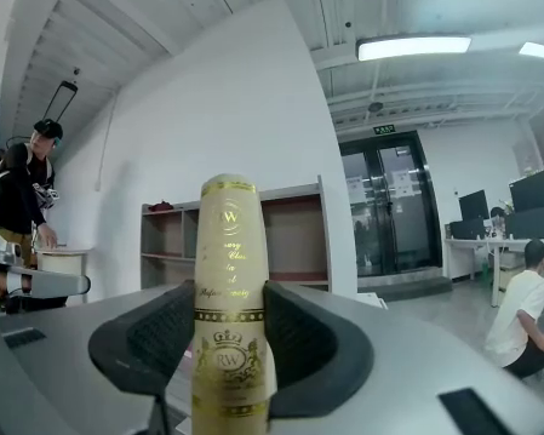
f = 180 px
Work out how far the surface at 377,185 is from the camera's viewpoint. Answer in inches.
around 124.7 in
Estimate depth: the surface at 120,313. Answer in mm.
around 55 mm
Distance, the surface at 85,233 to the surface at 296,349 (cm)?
around 215.2 cm
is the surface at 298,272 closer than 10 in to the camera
no
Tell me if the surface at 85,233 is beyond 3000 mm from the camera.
no
